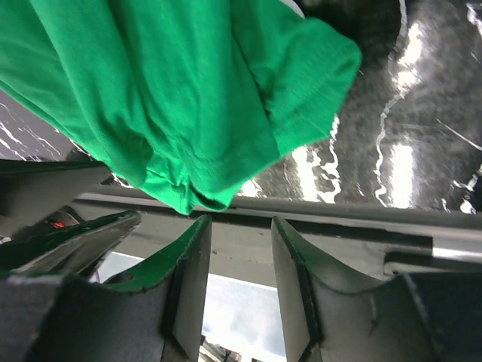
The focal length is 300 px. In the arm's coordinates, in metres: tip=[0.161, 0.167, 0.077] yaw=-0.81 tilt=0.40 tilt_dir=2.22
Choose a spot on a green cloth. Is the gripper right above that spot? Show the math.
Green cloth: at (188, 94)
Going straight down, the gripper lands at: (279, 146)
Gap right in the image: about -0.046 m
Gap up in the image: about 0.040 m
Image right, in the arm's axes = (cos(yaw), sin(yaw)) = (cos(-0.81), sin(-0.81)) = (0.689, -0.724)
Image up, in the arm's axes = (-sin(yaw), cos(yaw)) = (0.724, 0.689)
Move = gap right * image right + gap up * image up = -0.046 * (0.689, -0.724) + 0.040 * (0.724, 0.689) = (-0.003, 0.061) m
Target = tip + move = (0.161, 0.167) + (-0.003, 0.061) = (0.158, 0.228) m
Distance to move = sqrt((-0.003)^2 + 0.061^2) = 0.061 m
Lined up (within 0.02 m)? 0.061 >= 0.02, so no
